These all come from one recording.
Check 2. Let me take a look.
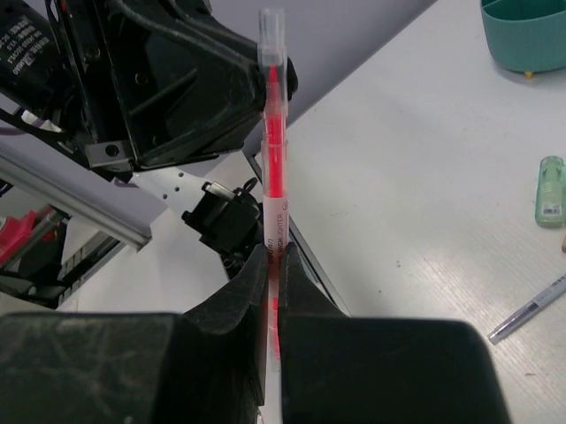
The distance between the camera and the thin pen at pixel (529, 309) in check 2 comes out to 32.4 cm.
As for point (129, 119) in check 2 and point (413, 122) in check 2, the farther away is point (413, 122) in check 2.
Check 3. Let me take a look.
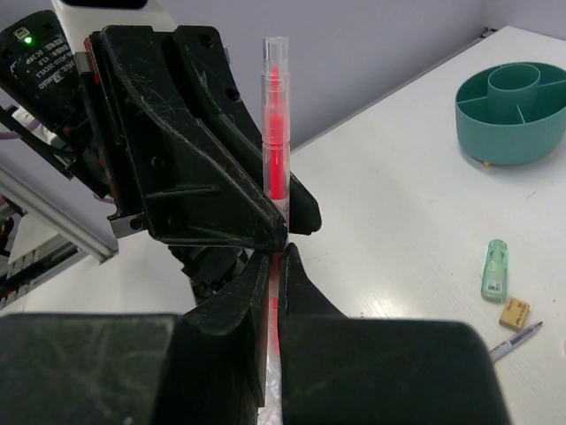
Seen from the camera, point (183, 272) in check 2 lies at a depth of 63.6 cm.
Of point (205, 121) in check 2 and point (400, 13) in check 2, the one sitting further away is point (400, 13) in check 2.
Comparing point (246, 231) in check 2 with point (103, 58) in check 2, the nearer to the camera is point (103, 58) in check 2.
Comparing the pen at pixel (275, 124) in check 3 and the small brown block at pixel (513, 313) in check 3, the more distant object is the small brown block.
